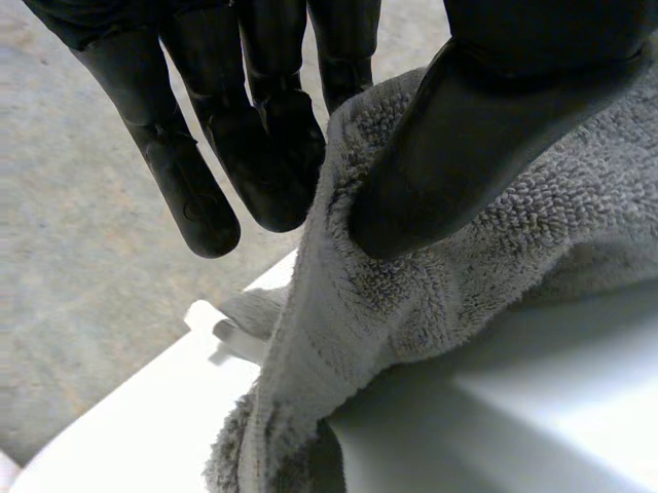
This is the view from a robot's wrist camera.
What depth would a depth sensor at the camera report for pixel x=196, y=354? 479 millimetres
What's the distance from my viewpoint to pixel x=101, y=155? 511 millimetres
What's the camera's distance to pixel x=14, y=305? 487 millimetres
